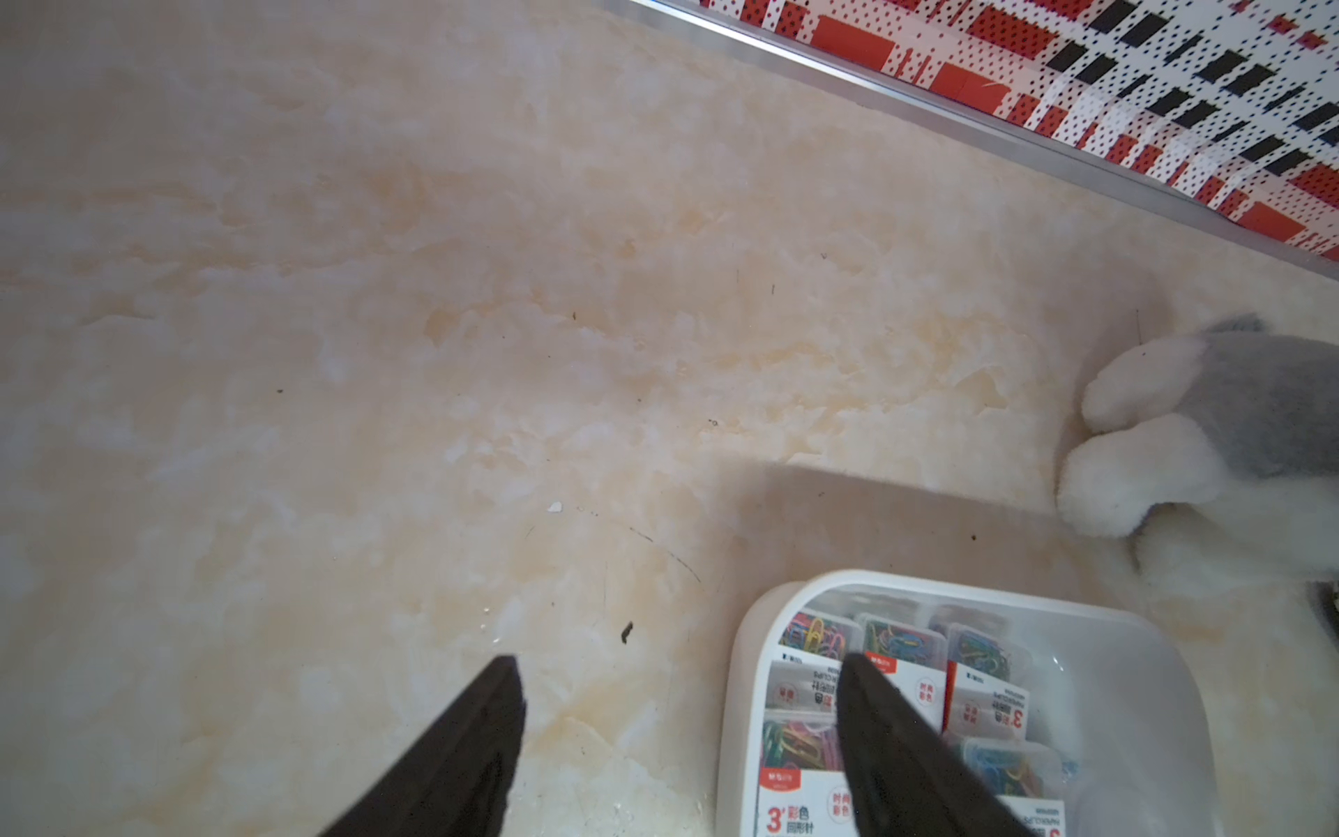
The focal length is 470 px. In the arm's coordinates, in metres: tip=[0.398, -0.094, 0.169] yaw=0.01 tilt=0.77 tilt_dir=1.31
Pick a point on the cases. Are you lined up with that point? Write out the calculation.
Cases: pixel (803, 695)
Going straight down, the gripper lands at: (601, 603)
Gap right in the image ~ 0.096 m
Gap up in the image ~ -0.040 m
Image right, in the arm's axes = (cos(yaw), sin(yaw)) = (cos(0.01), sin(0.01)) = (1.000, 0.010)
Image up, in the arm's axes = (-sin(yaw), cos(yaw)) = (-0.010, 1.000)
Move = gap right * image right + gap up * image up = 0.096 * (1.000, 0.010) + (-0.040) * (-0.010, 1.000) = (0.096, -0.039) m
New position = tip + move = (0.398, -0.094) + (0.096, -0.039) = (0.494, -0.133) m
Distance to move = sqrt(0.096**2 + (-0.039)**2) = 0.104 m
Lined up (within 0.02 m)? 0.104 >= 0.02, so no
